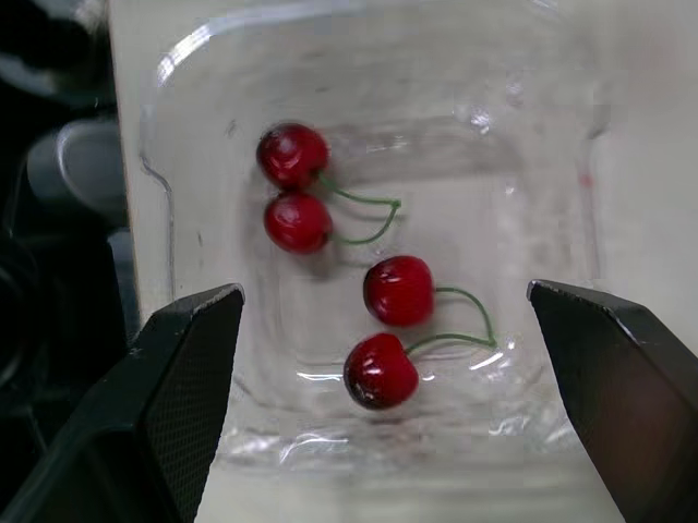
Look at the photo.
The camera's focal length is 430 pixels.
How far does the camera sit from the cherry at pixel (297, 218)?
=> 18.2 cm
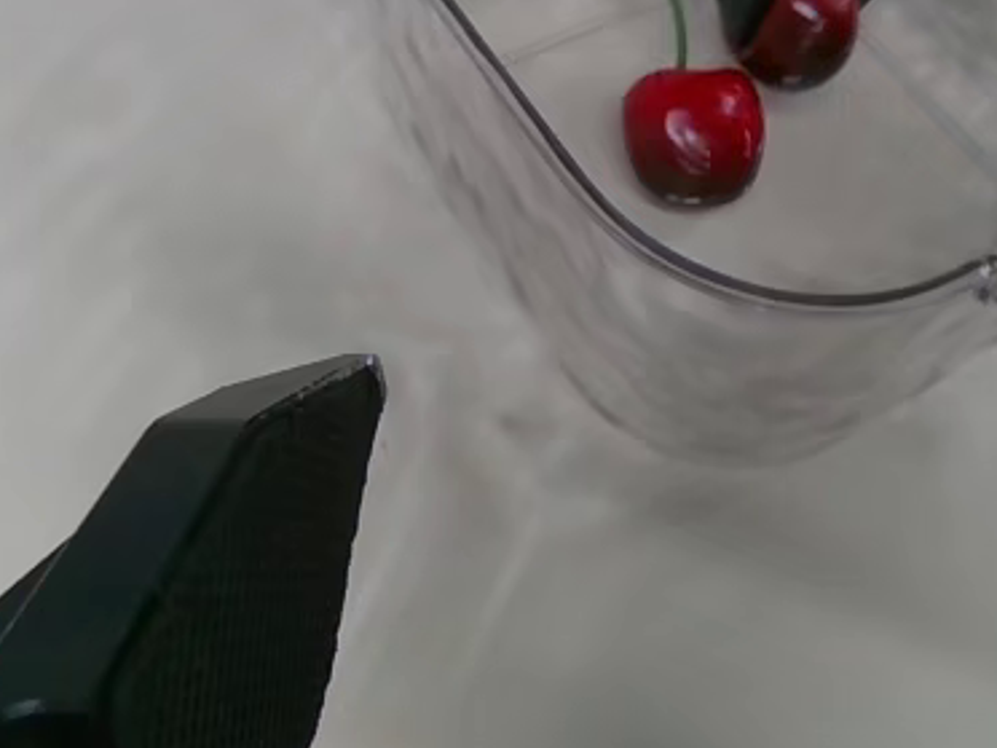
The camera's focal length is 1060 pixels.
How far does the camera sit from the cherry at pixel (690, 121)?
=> 21.6 cm
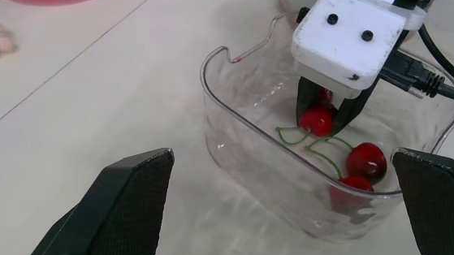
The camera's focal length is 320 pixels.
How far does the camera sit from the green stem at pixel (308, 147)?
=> 26.6 cm
